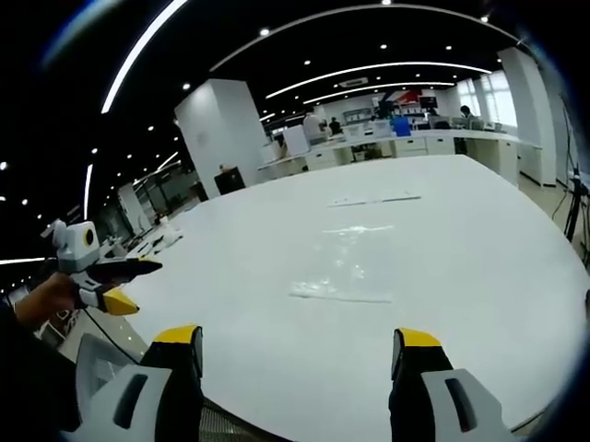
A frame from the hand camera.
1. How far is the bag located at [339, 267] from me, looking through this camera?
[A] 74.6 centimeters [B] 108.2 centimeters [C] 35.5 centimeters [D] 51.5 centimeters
C
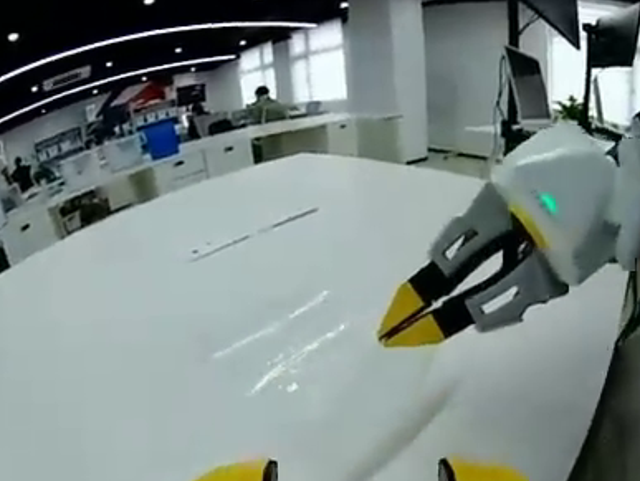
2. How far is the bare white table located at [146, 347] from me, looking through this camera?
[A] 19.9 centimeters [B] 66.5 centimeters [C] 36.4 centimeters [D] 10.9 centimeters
C
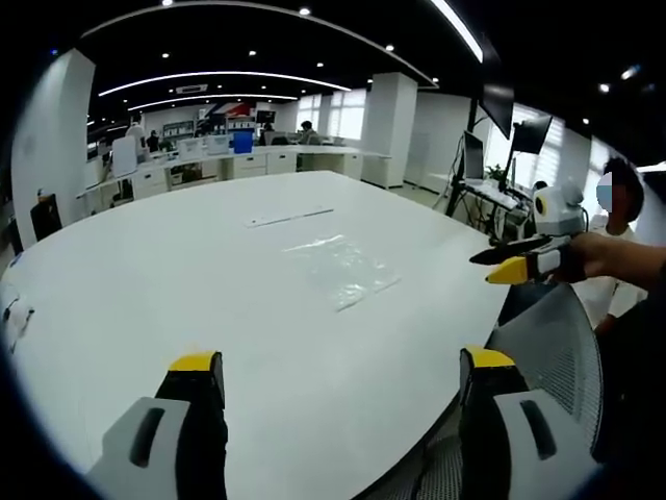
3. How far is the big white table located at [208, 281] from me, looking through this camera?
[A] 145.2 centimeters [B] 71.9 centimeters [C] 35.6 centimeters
C
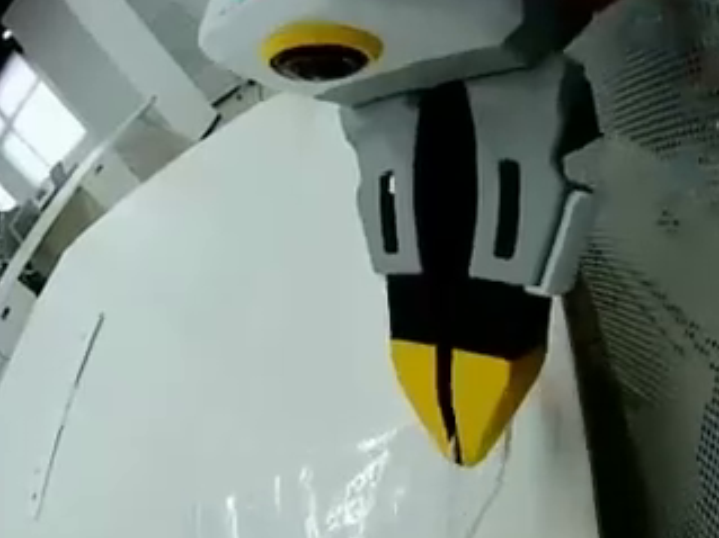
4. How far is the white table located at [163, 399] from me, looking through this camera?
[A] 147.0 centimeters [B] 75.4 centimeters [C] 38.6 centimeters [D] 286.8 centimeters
C
